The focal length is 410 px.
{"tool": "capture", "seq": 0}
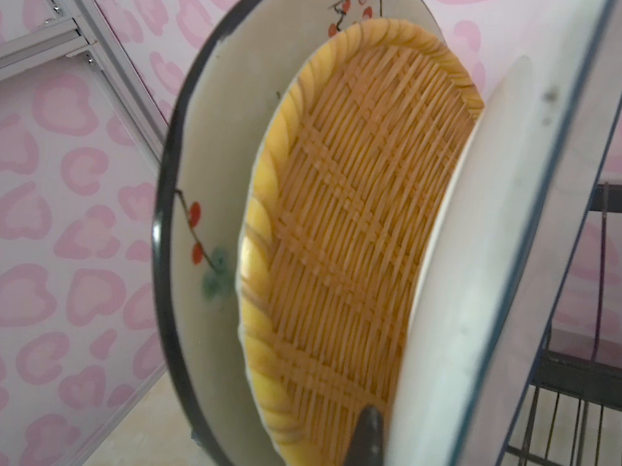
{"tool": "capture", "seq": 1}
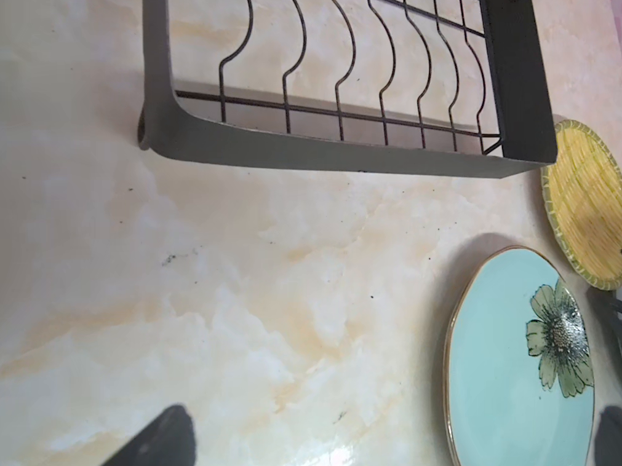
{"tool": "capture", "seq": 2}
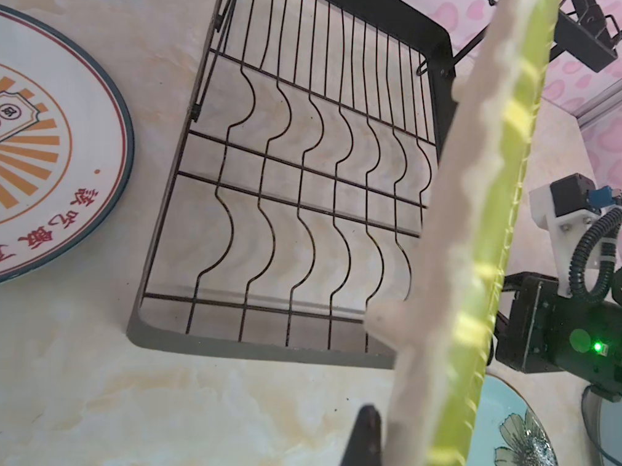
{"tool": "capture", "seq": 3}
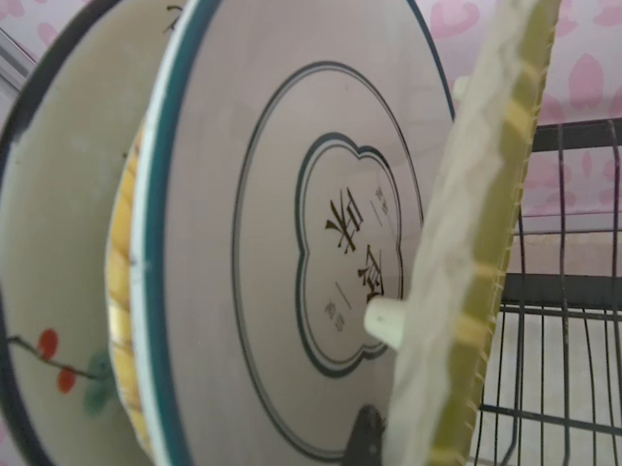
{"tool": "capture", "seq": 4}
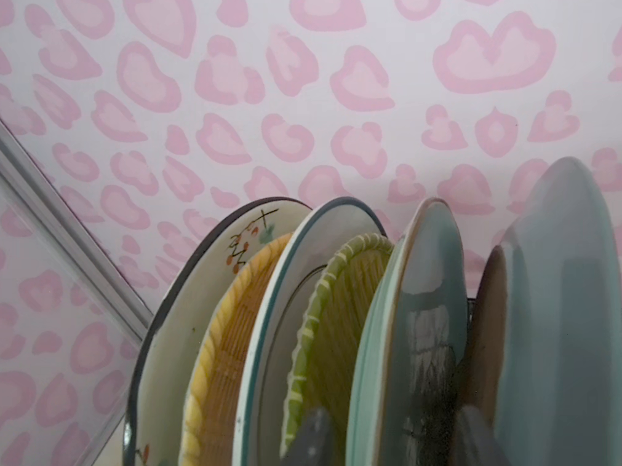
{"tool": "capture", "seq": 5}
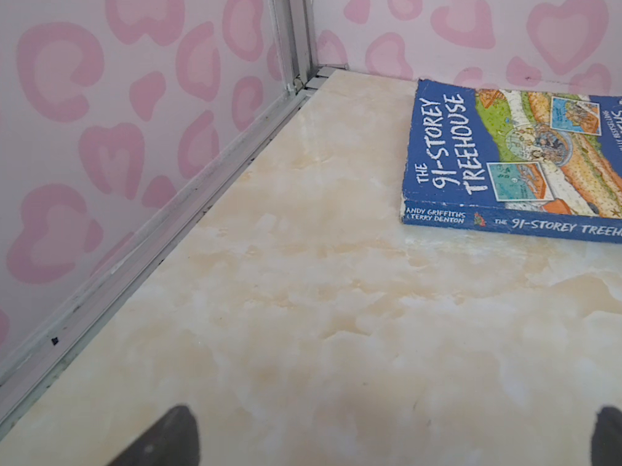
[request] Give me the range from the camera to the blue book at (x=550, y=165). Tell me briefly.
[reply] 26.7 cm from the camera.
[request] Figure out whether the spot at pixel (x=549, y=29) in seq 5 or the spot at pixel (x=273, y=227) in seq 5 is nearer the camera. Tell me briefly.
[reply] The spot at pixel (x=273, y=227) in seq 5 is the nearer one.
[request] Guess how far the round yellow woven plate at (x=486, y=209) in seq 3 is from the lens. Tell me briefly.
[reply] Maybe 6.4 cm.
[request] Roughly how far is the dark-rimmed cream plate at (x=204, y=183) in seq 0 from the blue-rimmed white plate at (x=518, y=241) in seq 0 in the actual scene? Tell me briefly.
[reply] About 8.1 cm.
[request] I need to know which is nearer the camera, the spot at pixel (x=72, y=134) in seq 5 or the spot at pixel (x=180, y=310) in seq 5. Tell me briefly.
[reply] The spot at pixel (x=180, y=310) in seq 5 is in front.
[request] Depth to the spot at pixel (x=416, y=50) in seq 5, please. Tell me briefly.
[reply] Maybe 44.1 cm.
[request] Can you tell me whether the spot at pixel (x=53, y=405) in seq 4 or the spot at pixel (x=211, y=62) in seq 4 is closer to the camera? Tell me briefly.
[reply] Looks like the spot at pixel (x=211, y=62) in seq 4.
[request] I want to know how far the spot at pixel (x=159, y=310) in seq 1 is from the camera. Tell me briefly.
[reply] 21.9 cm or so.
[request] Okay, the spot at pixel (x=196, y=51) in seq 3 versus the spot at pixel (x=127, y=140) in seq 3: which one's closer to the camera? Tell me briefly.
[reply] The spot at pixel (x=196, y=51) in seq 3 is closer to the camera.
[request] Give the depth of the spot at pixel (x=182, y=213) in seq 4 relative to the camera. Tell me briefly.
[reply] The spot at pixel (x=182, y=213) in seq 4 sits about 59.1 cm away.
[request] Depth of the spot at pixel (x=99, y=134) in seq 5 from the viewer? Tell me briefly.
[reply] That's 33.1 cm.
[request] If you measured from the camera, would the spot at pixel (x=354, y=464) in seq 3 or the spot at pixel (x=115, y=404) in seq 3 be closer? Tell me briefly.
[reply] I'd say the spot at pixel (x=354, y=464) in seq 3.
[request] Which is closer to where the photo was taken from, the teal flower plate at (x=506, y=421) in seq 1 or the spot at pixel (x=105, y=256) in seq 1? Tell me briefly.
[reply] The spot at pixel (x=105, y=256) in seq 1 is closest.
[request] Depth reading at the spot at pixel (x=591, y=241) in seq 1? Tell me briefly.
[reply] Approximately 40.8 cm.
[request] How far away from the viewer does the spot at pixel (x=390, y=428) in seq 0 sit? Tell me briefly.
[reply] 7.7 cm.
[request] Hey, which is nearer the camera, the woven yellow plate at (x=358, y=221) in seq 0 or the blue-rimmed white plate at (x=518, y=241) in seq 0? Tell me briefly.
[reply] It looks like the blue-rimmed white plate is nearer.
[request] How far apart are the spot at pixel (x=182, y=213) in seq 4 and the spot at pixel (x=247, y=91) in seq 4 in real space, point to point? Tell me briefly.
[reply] Roughly 21.4 cm in a straight line.
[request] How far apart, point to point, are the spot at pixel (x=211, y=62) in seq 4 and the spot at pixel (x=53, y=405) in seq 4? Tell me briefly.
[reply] approx 52.6 cm
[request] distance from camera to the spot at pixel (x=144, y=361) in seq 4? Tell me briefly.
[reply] That's 18.1 cm.
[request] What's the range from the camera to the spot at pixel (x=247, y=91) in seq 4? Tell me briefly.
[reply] Roughly 43.8 cm from the viewpoint.
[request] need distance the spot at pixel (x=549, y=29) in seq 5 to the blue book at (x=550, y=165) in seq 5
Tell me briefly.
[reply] Estimated: 18.3 cm.
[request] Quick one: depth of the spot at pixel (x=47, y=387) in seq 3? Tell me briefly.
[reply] Estimated at 10.6 cm.
